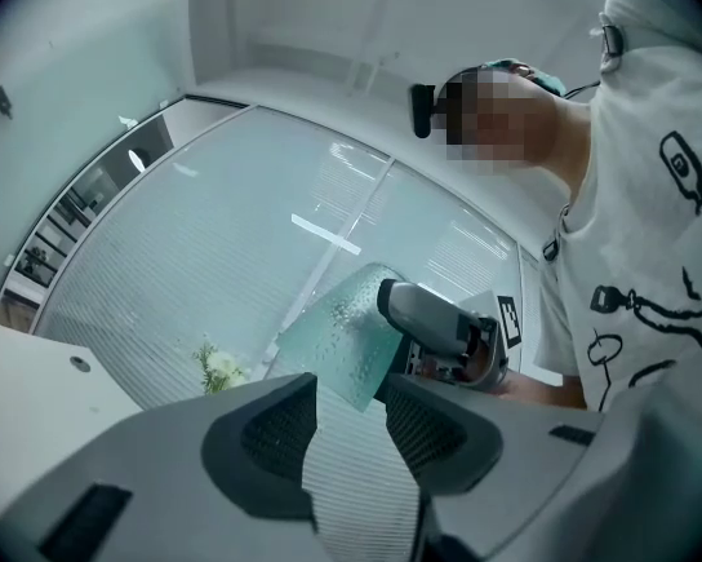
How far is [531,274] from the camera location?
1.11 m

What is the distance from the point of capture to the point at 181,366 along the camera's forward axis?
1.510 feet

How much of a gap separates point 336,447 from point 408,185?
1.28 m

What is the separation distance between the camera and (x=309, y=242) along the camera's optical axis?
74.2 cm

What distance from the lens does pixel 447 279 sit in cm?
84.9

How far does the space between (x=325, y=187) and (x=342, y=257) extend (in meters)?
0.39

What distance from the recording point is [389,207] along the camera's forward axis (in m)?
0.94

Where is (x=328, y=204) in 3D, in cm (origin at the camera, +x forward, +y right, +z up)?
(84.3, -10.3, 34.5)

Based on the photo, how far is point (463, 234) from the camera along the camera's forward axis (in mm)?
1025

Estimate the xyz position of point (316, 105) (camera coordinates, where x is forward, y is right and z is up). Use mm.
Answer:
(1246, -283, 1417)

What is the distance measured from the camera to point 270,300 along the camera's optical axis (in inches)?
24.37

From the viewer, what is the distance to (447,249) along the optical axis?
929 mm

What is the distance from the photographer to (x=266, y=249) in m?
0.69

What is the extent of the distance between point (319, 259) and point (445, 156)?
1.50 m

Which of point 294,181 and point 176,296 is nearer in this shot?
point 176,296

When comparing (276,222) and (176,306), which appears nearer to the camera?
(176,306)

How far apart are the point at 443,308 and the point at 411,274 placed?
2.375 ft

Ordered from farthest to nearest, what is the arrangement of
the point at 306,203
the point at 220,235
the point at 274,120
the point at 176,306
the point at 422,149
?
the point at 422,149, the point at 274,120, the point at 306,203, the point at 220,235, the point at 176,306

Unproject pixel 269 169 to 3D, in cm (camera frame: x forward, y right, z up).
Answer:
(85.1, -40.7, 55.1)

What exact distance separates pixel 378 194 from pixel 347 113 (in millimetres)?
987

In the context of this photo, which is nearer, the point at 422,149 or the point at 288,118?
the point at 288,118

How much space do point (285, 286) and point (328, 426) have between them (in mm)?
472

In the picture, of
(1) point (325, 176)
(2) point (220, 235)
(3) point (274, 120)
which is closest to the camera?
(2) point (220, 235)
